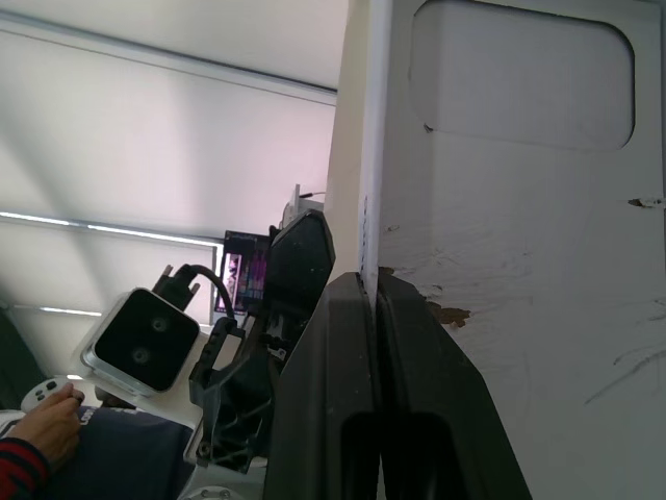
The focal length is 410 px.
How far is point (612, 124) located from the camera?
0.148 m

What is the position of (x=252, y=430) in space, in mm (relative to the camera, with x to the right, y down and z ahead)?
(-30, 72, 163)

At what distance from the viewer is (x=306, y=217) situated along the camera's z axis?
20.4cm

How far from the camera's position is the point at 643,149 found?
0.148m

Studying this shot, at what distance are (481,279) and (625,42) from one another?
0.381 ft

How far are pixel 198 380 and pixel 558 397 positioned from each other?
0.497ft

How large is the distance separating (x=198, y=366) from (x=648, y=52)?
0.767 feet

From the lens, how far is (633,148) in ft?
0.484

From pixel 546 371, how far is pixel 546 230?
1.75 inches

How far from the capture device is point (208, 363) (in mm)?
203

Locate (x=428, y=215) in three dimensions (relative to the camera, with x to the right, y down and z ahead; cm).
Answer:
(3.1, -1.1, 12.7)

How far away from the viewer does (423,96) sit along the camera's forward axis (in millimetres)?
134

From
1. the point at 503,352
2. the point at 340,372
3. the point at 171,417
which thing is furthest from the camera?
the point at 171,417

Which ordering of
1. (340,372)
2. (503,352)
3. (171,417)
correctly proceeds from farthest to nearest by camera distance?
1. (171,417)
2. (503,352)
3. (340,372)

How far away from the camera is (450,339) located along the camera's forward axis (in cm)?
7.1

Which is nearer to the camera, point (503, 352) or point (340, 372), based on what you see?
point (340, 372)

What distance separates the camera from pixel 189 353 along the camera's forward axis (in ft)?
0.705

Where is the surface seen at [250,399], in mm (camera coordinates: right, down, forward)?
(-30, 58, 158)

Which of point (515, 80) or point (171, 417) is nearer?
point (515, 80)

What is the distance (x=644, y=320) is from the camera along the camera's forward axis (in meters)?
0.133

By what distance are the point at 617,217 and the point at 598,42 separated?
68 millimetres

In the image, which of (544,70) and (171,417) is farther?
(171,417)

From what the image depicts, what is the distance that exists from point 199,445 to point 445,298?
13.7 centimetres
